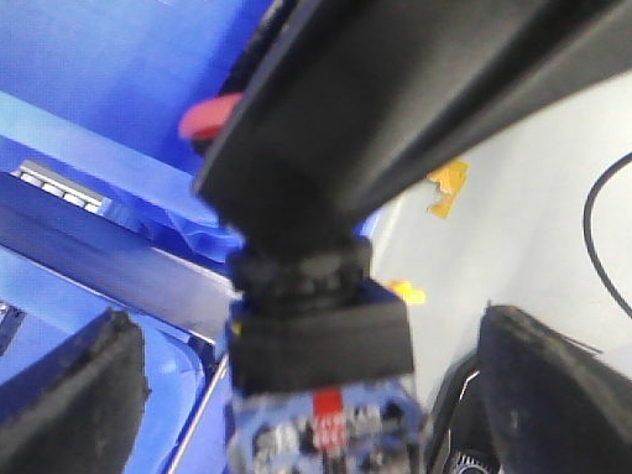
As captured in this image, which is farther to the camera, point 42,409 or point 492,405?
point 492,405

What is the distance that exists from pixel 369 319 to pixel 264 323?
2.2 cm

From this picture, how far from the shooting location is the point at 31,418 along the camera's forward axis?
0.076 m

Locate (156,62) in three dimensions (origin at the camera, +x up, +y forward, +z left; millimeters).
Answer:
(116, 401, 106)

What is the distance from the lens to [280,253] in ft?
0.397

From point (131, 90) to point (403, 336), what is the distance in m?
0.323

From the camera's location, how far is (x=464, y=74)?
0.099 meters

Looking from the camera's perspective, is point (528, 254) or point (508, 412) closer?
point (508, 412)

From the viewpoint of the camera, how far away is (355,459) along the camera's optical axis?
0.424 ft

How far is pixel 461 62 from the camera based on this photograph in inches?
3.87

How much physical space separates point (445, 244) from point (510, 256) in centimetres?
11.4

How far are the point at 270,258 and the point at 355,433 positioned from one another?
0.134 ft

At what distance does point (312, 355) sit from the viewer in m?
0.127

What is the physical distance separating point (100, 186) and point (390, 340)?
0.177m

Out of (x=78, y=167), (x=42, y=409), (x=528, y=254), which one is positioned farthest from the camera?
(x=528, y=254)

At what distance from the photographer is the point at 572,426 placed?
0.084 metres

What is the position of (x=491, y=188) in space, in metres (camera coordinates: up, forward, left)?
(0.090, 1.137, -0.325)

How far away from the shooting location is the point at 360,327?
0.418 feet

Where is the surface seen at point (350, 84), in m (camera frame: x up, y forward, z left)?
(0.026, 0.104, -0.006)

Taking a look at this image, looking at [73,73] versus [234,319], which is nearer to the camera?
[234,319]

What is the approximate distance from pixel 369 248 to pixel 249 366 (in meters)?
0.035

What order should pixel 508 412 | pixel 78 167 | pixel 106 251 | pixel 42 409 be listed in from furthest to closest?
1. pixel 106 251
2. pixel 78 167
3. pixel 508 412
4. pixel 42 409

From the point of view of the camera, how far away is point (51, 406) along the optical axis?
0.081m
